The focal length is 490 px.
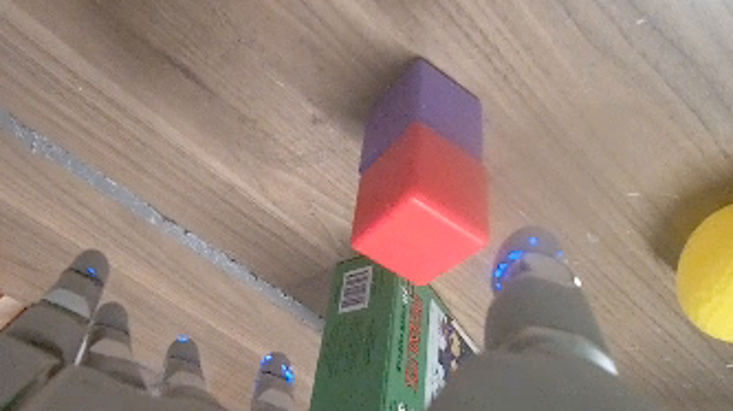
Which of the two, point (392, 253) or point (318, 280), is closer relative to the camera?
point (392, 253)

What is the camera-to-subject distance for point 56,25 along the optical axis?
0.243 m

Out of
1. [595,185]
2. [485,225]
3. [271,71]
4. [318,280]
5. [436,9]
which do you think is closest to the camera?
[485,225]

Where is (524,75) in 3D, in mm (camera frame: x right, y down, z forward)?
(68, -52, 250)

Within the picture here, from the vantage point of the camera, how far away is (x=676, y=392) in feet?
1.406

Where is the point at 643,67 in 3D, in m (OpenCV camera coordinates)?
(0.113, -0.051, 0.244)

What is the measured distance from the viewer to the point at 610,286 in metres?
0.346

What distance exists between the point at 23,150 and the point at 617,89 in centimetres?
34.4

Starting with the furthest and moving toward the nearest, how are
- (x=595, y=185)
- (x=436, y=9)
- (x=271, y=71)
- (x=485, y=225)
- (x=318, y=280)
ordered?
(x=318, y=280) > (x=595, y=185) > (x=271, y=71) > (x=436, y=9) > (x=485, y=225)

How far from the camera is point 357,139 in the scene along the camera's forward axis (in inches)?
11.03

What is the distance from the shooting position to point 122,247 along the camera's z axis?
368 mm

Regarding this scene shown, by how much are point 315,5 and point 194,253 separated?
207mm

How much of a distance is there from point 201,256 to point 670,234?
11.72 inches

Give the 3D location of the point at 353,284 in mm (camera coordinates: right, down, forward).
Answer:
(-11, 50, 333)

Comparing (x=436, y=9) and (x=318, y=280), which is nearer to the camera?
(x=436, y=9)

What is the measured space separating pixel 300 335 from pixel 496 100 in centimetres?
26.1

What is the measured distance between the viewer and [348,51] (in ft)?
0.806

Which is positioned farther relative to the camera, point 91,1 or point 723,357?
point 723,357

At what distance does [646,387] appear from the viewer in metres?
0.428

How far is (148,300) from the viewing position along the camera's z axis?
0.423 m

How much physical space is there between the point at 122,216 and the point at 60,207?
5.1cm

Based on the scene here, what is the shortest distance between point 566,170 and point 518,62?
0.223 feet

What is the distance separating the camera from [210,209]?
329 mm
